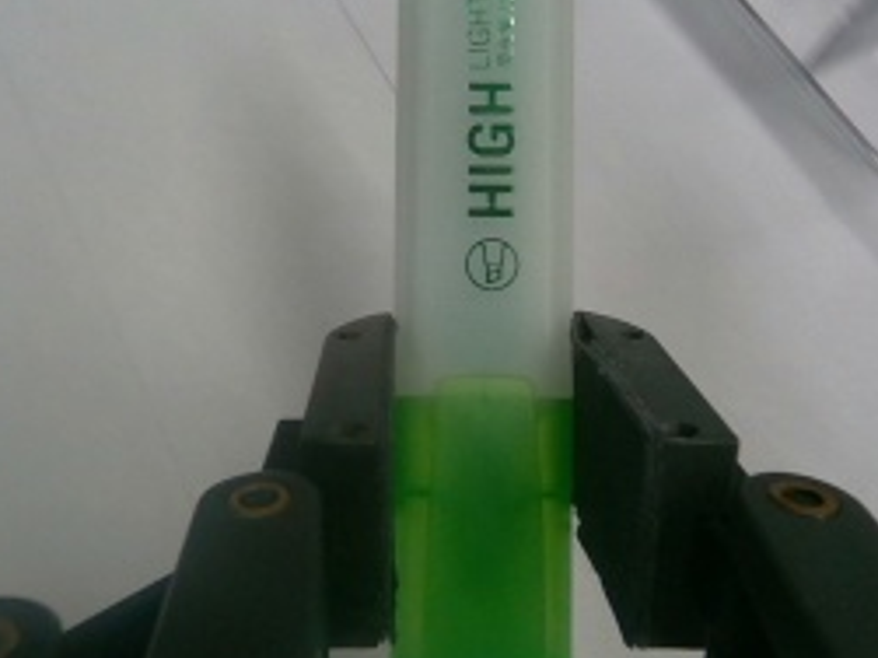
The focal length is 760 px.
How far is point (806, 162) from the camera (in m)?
0.206
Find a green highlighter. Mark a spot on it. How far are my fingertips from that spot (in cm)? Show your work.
Where the fingertips would meet: at (475, 379), depth: about 11.2 cm
Green highlighter: at (480, 652), depth: about 8.2 cm
Forward = object depth - fingertip depth = 8.2 - 11.2 = -3.0 cm
Right of the fingertips: about -0.2 cm
Down from the fingertips: about 2.8 cm
Distance = sqrt(forward^2 + right^2 + down^2) = sqrt((-3.0)^2 + (-0.2)^2 + 2.8^2) = 4.1 cm
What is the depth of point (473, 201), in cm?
8.6
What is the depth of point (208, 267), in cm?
19.0
